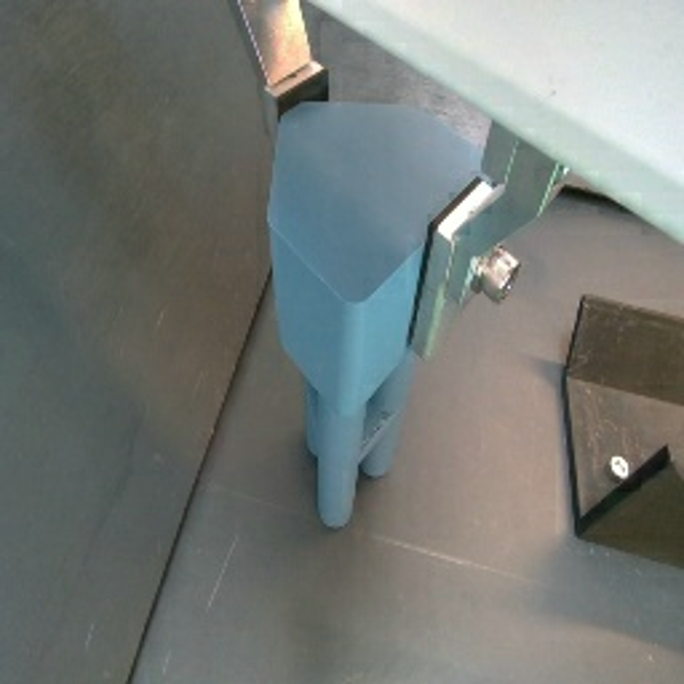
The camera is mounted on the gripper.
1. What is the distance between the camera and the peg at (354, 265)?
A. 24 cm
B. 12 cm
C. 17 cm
B
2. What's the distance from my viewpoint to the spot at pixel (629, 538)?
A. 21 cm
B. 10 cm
A
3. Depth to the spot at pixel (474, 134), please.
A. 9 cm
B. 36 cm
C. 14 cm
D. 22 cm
B
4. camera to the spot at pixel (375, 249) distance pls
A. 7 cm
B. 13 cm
B
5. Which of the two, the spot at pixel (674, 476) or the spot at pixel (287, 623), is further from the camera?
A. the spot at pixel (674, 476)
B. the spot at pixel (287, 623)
B
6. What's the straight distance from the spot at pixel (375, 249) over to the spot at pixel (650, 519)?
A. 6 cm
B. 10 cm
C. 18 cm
C
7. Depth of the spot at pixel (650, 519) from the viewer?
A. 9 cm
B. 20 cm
B
